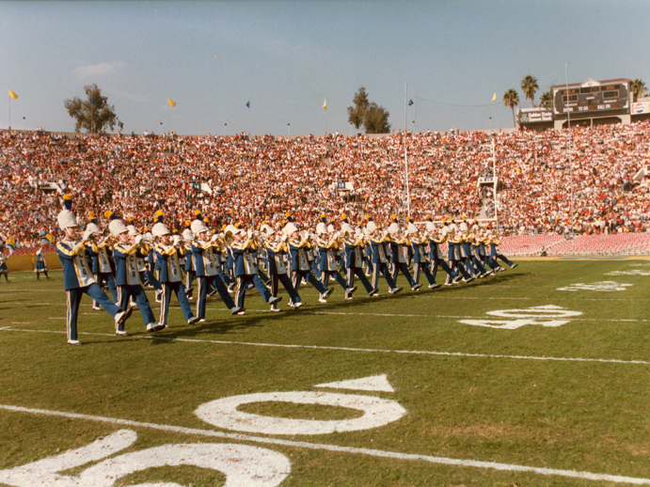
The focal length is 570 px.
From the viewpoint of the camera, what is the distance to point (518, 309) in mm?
10990

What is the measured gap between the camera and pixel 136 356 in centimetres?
755

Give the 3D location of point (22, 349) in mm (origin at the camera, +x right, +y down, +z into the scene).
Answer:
(-4372, 1528, 8318)

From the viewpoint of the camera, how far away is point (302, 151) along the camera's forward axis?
52198 millimetres

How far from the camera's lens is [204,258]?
10.6 meters

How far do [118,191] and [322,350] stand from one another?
39.9 meters

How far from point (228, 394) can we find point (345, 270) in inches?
608

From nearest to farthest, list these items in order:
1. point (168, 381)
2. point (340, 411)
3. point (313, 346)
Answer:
1. point (340, 411)
2. point (168, 381)
3. point (313, 346)

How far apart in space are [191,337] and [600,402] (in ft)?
19.5

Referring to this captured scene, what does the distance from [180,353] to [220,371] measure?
141 centimetres

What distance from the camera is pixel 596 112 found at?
56.2 metres

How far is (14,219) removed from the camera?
3819cm

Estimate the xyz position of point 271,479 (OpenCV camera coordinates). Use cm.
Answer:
(-34, 148, 360)

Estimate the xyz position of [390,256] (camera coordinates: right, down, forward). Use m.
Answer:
(1.74, 0.34, 15.19)

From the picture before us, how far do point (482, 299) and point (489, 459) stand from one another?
9.51 metres

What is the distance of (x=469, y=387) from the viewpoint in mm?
5501

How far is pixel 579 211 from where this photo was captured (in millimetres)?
39633

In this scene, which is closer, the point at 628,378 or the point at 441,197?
the point at 628,378

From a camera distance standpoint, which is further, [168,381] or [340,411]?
[168,381]

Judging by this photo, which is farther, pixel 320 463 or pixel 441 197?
pixel 441 197

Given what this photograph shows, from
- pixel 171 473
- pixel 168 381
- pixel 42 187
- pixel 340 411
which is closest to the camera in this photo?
pixel 171 473

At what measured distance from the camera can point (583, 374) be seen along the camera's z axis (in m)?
5.88

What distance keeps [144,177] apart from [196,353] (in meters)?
41.1
